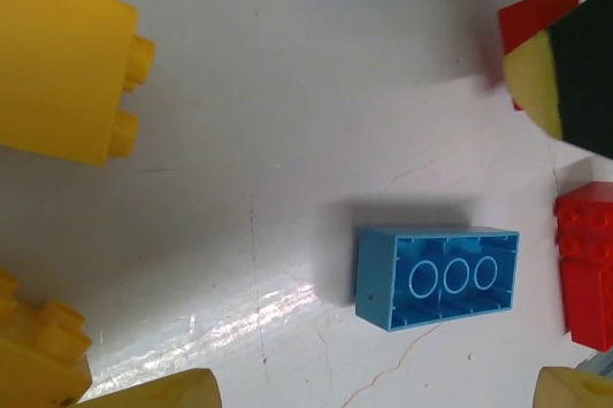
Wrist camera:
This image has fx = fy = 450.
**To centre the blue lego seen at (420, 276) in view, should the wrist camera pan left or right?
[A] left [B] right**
[B] right

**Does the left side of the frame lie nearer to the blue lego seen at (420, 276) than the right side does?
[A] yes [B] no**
[B] no

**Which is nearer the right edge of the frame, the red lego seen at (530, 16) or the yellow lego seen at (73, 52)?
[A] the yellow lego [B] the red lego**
[B] the red lego

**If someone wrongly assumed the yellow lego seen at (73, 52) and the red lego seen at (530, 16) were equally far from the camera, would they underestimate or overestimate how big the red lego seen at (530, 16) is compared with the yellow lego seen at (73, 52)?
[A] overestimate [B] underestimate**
[B] underestimate

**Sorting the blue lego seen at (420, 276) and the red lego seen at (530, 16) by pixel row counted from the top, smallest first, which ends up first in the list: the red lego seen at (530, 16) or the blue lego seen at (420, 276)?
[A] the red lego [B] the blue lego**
[A] the red lego

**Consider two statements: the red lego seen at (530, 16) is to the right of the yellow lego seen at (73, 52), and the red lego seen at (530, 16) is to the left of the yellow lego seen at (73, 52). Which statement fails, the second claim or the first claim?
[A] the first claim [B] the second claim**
[B] the second claim

